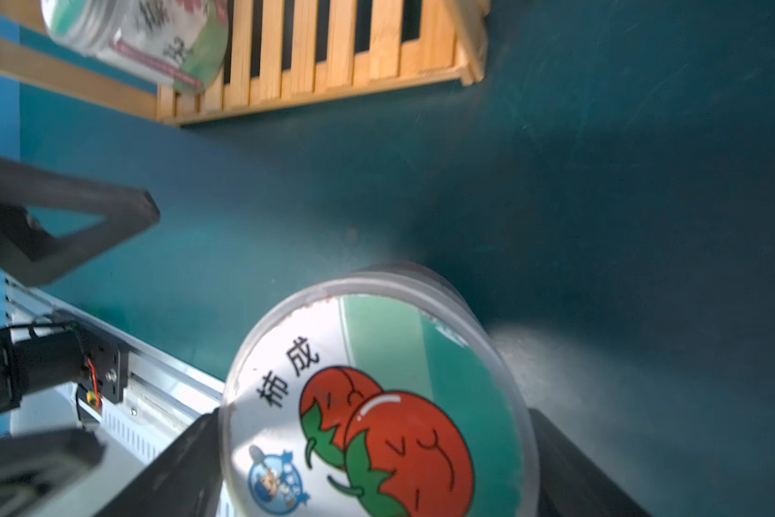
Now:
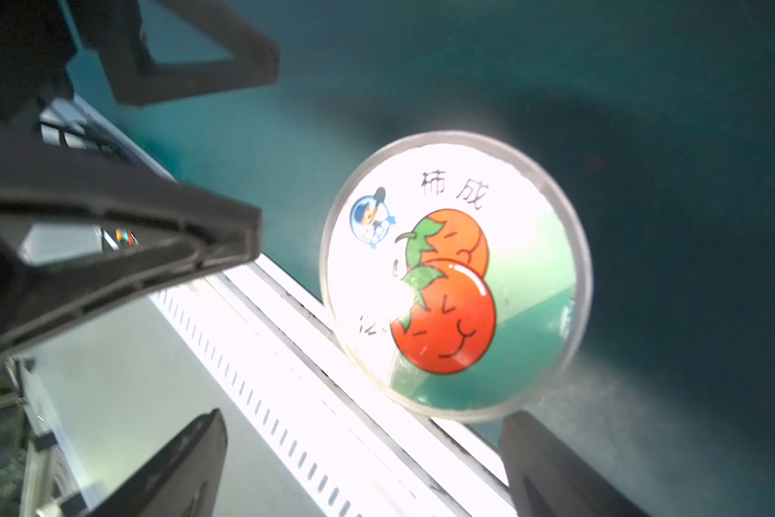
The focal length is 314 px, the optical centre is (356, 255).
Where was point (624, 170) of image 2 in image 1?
[363, 231]
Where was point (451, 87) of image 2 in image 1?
[266, 212]
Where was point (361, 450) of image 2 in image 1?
hidden
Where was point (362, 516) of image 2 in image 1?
out of view
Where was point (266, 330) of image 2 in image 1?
hidden
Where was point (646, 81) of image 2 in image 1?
[353, 179]
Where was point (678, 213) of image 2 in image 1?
[395, 247]
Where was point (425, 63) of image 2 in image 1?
[249, 203]
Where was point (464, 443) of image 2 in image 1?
hidden
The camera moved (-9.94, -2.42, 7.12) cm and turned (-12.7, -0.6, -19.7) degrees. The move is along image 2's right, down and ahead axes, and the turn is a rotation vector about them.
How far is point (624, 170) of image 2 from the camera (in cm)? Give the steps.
Same point in image 1: (363, 231)
Lens distortion: small
With the camera's turn undone = (363, 231) rotated by (12.7, 0.6, 19.7) degrees = (387, 165)
Disparity in x = 387 − 624 = -237 px
Pixels from centre = 387 − 356 = 31 px
Depth = (focal length × move right − pixels from centre × move ahead) / disparity = (314 × (-9.94) − 31 × 7.12) / (-237) = (-3121.16 − 220.72) / (-237) = -3341.88 / (-237) = 14.1 cm
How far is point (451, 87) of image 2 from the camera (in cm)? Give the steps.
Same point in image 1: (266, 212)
Lens distortion: small, but non-square pixels can throw off triangulation
Estimated depth ≈ 17.4 cm
